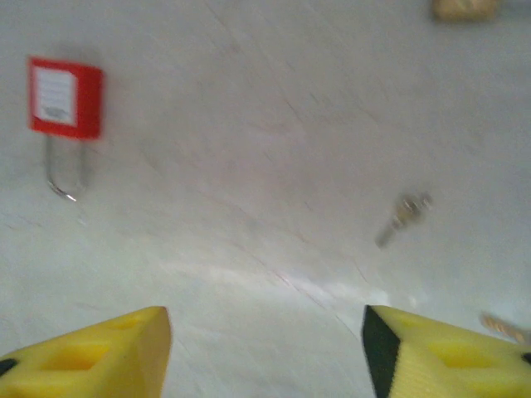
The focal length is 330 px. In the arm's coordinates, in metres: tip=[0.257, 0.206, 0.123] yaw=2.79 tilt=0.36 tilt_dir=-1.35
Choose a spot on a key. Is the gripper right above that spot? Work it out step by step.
Key: at (404, 216)
Where the gripper would land: (302, 228)
Gap right in the image: about 0.058 m
Gap up in the image: about 0.010 m
Image right, in the arm's axes = (cos(yaw), sin(yaw)) = (cos(2.79), sin(2.79)) = (-0.939, 0.344)
Image up, in the arm's axes = (-sin(yaw), cos(yaw)) = (-0.344, -0.939)
Move = gap right * image right + gap up * image up = 0.058 * (-0.939, 0.344) + 0.010 * (-0.344, -0.939) = (-0.058, 0.011) m
Goal = tip + move = (0.257, 0.206) + (-0.058, 0.011) = (0.199, 0.217) m
Length of the move = sqrt((-0.058)^2 + 0.011^2) = 0.059 m
Lined up (within 0.02 m)? 0.059 >= 0.02, so no
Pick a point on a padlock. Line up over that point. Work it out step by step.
Padlock: at (64, 97)
Where the gripper would land: (302, 228)
Gap right in the image: about -0.142 m
Gap up in the image: about 0.082 m
Image right, in the arm's axes = (cos(yaw), sin(yaw)) = (cos(2.79), sin(2.79)) = (-0.939, 0.344)
Image up, in the arm's axes = (-sin(yaw), cos(yaw)) = (-0.344, -0.939)
Move = gap right * image right + gap up * image up = -0.142 * (-0.939, 0.344) + 0.082 * (-0.344, -0.939) = (0.105, -0.126) m
Goal = tip + move = (0.257, 0.206) + (0.105, -0.126) = (0.362, 0.080) m
Length of the move = sqrt(0.105^2 + (-0.126)^2) = 0.164 m
Lined up to begin with (within 0.02 m)? 0.164 >= 0.02, so no
